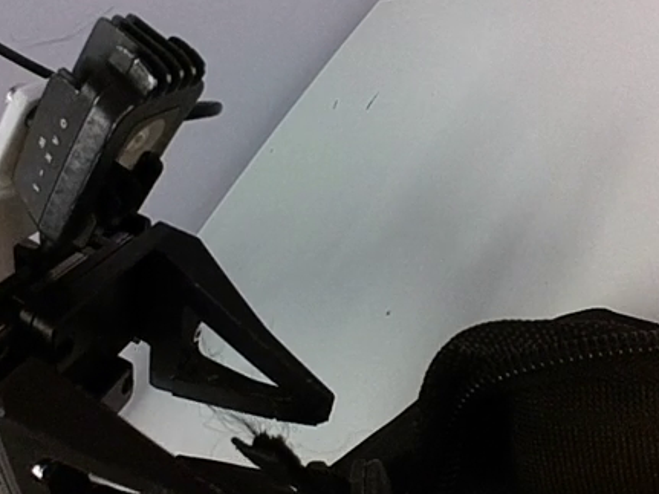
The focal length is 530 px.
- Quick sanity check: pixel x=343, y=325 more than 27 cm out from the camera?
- Yes.
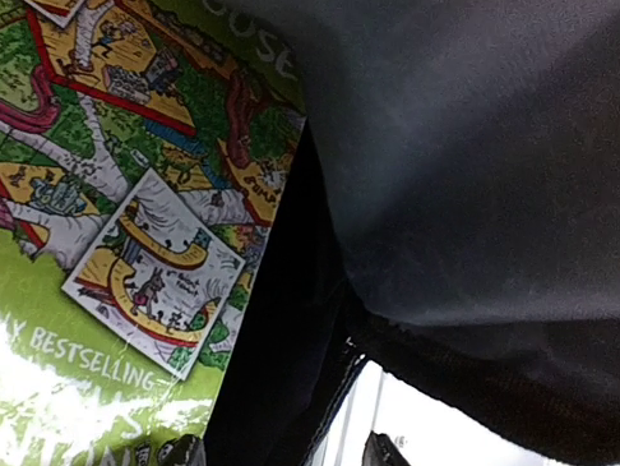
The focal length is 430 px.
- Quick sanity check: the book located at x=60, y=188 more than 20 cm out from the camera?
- No.
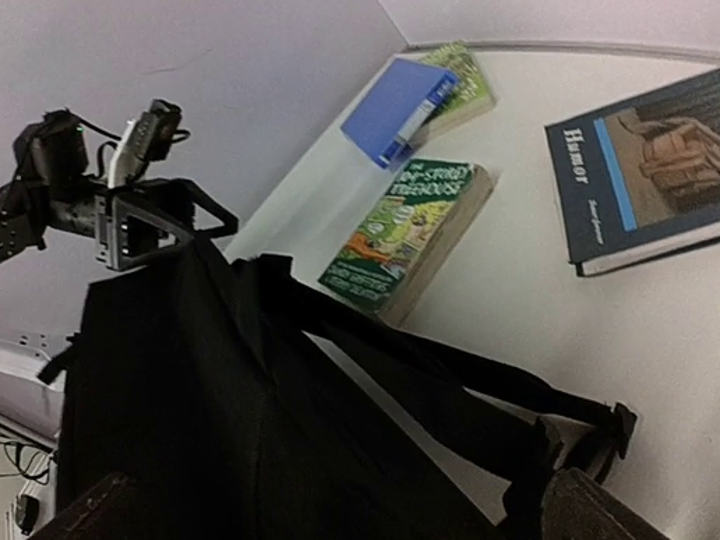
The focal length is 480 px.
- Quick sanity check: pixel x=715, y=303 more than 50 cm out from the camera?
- No.
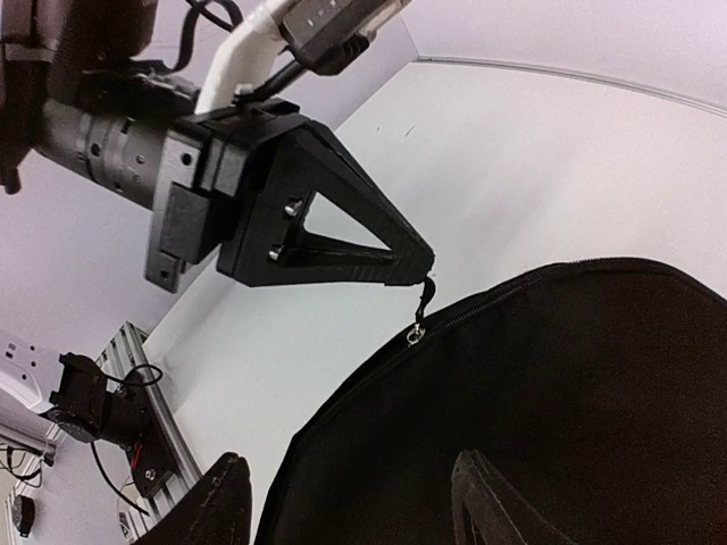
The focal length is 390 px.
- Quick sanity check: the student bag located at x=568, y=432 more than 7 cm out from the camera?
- Yes.
